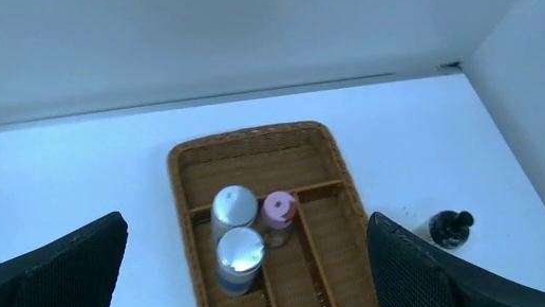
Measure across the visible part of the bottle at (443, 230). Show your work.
Real size ≈ 6.0 cm
Opposite edges: (427, 230), (469, 230)
Size in the image = 469 − 427 = 42 px
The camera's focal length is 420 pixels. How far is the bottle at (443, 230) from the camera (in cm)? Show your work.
Distance = focal length × real size ÷ size in the image = 420 × 6.0 ÷ 42 = 60.0 cm
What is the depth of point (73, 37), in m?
0.615
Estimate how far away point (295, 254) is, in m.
0.679
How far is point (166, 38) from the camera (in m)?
0.669
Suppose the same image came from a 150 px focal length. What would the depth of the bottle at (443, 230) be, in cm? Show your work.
Distance = focal length × real size ÷ size in the image = 150 × 6.0 ÷ 42 = 21.4 cm
